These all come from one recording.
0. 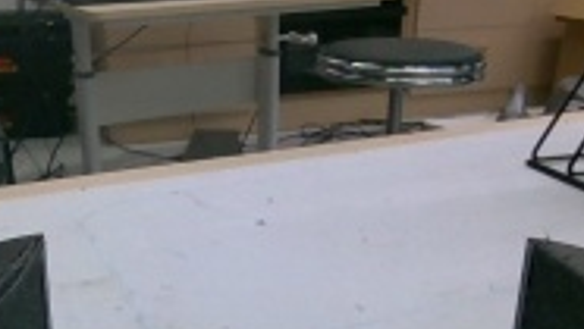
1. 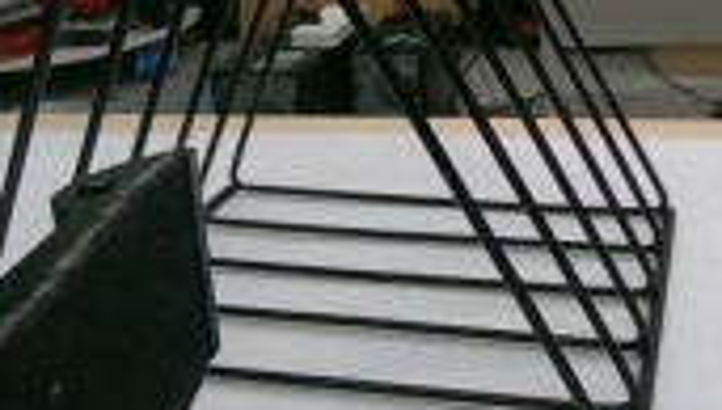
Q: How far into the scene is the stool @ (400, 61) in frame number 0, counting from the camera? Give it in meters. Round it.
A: That's 1.3 meters.
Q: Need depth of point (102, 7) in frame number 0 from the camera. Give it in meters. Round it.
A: About 1.5 meters.
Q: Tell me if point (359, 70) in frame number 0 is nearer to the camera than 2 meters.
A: Yes
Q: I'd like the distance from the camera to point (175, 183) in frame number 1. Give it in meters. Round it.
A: About 0.1 meters from the camera.
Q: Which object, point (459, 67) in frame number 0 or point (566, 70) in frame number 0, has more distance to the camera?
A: My answer is point (566, 70) in frame number 0.
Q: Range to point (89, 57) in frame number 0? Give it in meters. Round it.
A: Somewhere near 1.8 meters.
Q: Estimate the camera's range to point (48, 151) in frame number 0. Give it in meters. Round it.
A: Approximately 2.6 meters.
